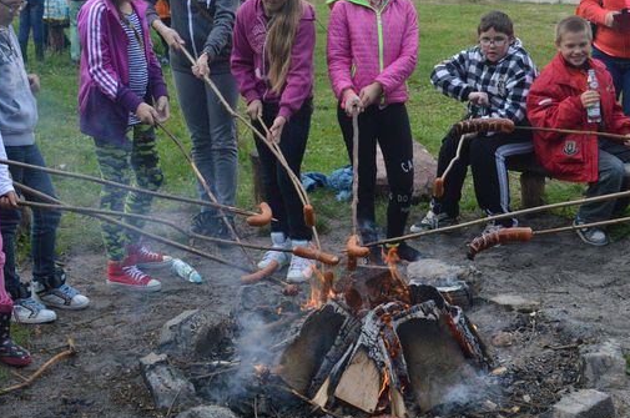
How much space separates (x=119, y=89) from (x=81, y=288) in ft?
4.43

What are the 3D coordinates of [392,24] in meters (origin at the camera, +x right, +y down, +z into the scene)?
(0.50, -1.20, 5.44)

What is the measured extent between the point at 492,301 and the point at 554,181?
9.39 feet

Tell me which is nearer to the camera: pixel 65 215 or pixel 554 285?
pixel 554 285

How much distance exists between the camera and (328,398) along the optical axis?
4054mm

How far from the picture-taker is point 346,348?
416cm

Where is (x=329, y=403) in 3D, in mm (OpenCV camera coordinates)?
(74, 908, 4049)

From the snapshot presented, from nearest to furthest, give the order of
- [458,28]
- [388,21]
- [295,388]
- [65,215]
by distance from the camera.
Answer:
[295,388] → [388,21] → [65,215] → [458,28]

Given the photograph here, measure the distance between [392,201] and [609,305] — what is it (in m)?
1.58

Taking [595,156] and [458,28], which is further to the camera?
[458,28]

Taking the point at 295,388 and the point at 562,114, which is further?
the point at 562,114

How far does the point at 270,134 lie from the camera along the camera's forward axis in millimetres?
5302

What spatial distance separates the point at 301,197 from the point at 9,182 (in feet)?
5.45

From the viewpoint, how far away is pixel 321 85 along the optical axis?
11.5m

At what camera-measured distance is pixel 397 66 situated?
538 centimetres

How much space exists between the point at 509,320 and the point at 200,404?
1.83 metres

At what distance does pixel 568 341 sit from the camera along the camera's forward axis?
4.50m

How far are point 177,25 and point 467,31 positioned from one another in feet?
35.5

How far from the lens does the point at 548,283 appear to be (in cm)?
554

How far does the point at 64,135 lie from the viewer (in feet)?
29.9

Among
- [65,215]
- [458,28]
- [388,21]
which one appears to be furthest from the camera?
[458,28]

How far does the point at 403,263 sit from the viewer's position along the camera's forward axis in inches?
208

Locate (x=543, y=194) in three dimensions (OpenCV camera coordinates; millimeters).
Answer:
(1843, -119, 6754)
